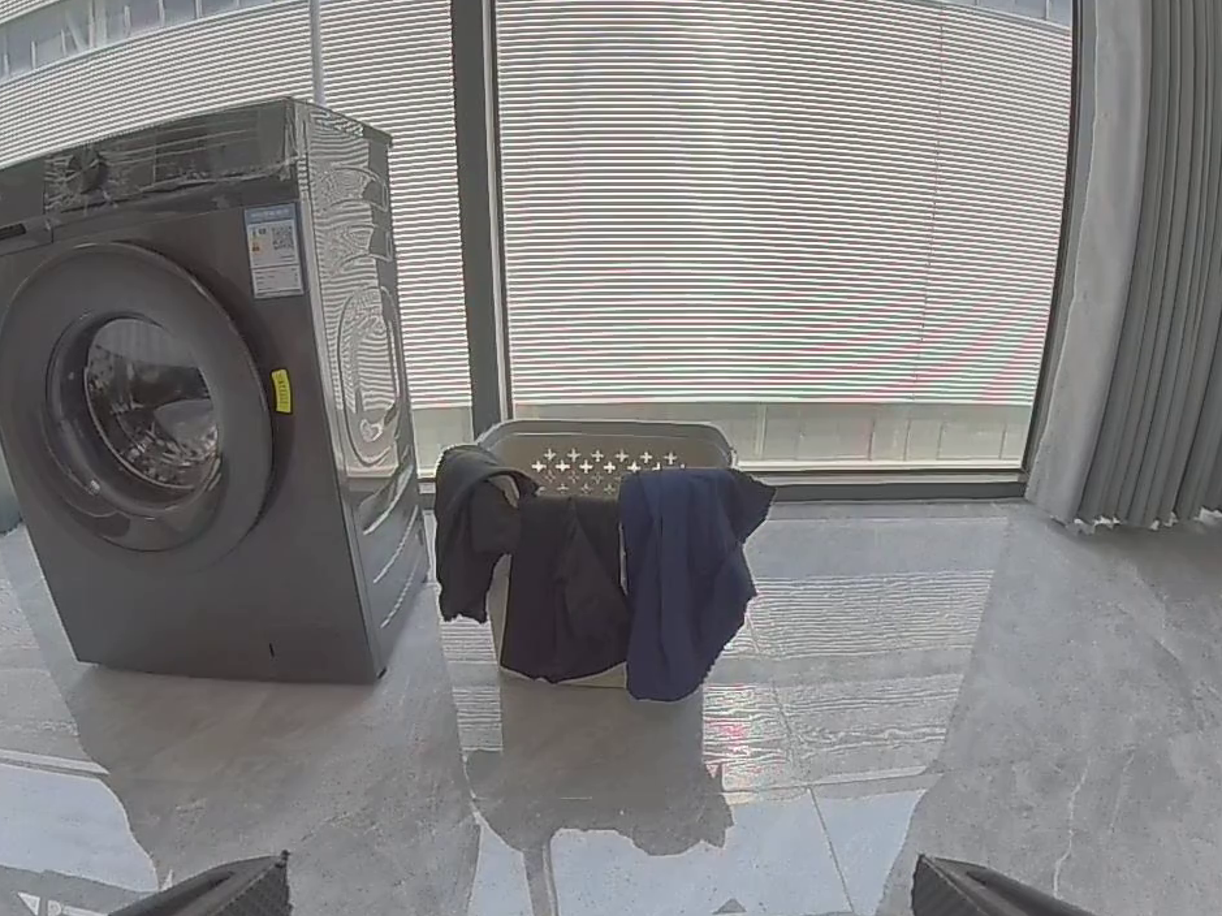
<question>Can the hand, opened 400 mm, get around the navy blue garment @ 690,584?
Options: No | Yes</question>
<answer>Yes</answer>
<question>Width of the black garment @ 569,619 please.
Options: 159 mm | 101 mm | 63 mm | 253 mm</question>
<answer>159 mm</answer>
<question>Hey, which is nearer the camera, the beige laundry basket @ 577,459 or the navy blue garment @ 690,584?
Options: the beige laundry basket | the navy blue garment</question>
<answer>the navy blue garment</answer>
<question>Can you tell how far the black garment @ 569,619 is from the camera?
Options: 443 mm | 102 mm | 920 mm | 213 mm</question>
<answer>920 mm</answer>
